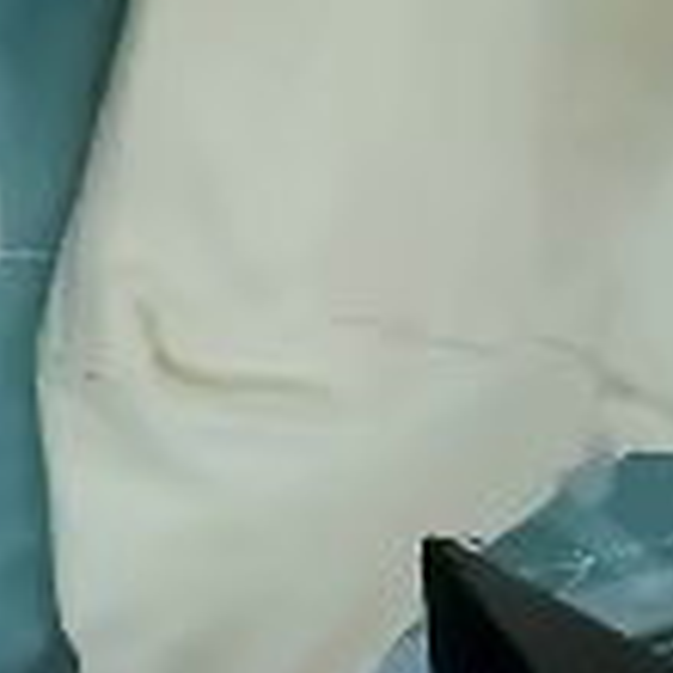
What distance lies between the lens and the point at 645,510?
1.670 ft

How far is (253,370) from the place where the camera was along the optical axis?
11.37 inches

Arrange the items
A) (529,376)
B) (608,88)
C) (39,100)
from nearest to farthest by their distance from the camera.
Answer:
(39,100)
(608,88)
(529,376)

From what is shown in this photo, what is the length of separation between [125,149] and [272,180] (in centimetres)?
3.8

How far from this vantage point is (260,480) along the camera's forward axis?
12.64 inches

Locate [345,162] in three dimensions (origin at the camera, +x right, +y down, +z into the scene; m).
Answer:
(0.002, -0.031, 0.266)

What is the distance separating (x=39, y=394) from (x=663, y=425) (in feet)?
0.831

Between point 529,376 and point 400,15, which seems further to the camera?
point 529,376

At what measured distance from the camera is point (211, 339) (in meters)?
0.272

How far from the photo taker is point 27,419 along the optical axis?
25.6 cm

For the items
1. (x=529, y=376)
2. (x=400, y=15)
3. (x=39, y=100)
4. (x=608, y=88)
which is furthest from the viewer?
(x=529, y=376)

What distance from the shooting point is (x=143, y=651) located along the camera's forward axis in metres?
0.340

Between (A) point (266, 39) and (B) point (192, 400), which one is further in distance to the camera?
(B) point (192, 400)

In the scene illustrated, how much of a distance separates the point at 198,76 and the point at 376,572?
0.667ft

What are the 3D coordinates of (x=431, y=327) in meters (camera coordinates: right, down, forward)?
(0.021, -0.002, 0.325)

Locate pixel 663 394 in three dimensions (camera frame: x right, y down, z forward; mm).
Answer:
(94, 17, 436)

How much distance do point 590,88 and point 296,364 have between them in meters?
0.081

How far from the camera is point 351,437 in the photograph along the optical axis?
0.334 meters

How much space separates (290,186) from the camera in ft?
0.858

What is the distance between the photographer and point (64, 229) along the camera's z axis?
0.229 m

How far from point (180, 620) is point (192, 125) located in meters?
0.150

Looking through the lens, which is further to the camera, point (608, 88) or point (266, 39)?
point (608, 88)

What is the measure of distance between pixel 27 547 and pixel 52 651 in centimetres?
4.5
